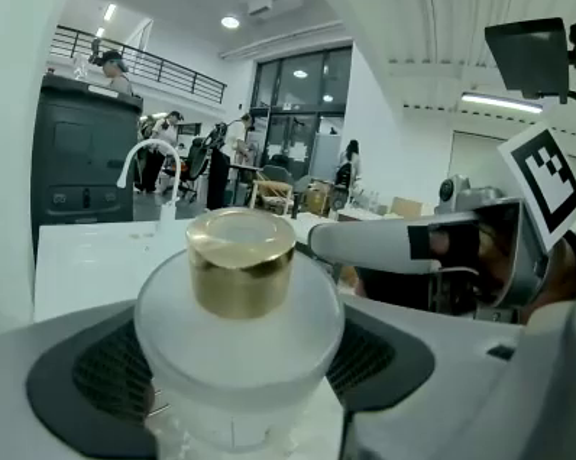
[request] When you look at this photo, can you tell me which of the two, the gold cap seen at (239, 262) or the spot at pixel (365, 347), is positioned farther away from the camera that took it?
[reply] The spot at pixel (365, 347).
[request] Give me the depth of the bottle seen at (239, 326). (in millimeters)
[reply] Roughly 81 millimeters.
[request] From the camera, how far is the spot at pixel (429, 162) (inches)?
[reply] Roughly 164.9 inches.
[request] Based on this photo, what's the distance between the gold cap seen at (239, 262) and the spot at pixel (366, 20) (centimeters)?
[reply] Roughly 265.8 centimeters.
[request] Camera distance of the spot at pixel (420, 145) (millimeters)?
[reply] Roughly 4202 millimeters.
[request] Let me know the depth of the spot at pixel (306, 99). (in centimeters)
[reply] Roughly 561.6 centimeters.
